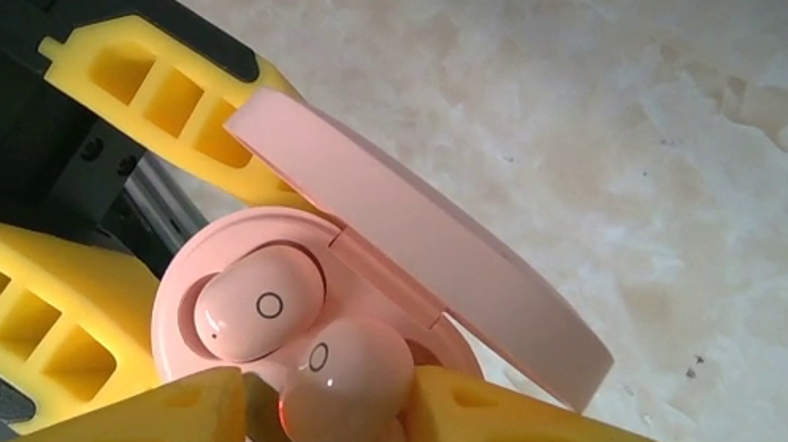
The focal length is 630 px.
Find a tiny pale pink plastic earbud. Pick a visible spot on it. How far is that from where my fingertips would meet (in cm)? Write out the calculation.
Where the fingertips would meet: at (328, 397), depth ≈ 9.3 cm
Tiny pale pink plastic earbud: at (265, 298), depth ≈ 9.5 cm
Forward = object depth − fingertip depth = 9.5 − 9.3 = 0.2 cm
Right of the fingertips ≈ -1.0 cm
Down from the fingertips ≈ -1.4 cm
Straight-line distance = √(forward² + right² + down²) = √(0.2² + (-1.0)² + (-1.4)²) = 1.7 cm
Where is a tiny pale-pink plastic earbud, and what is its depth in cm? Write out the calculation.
Pixel: (349, 385)
Edge pixels: (304, 359), (390, 418)
Span in the image = √((390 − 304)² + (418 − 359)²) = 104 px
Actual span ≈ 1.4 cm
Distance = focal length × actual span / span in the image = 630 × 1.4 / 104 = 8.5 cm
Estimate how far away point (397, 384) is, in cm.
8.5
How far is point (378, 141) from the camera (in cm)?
40.9
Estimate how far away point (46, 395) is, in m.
0.106
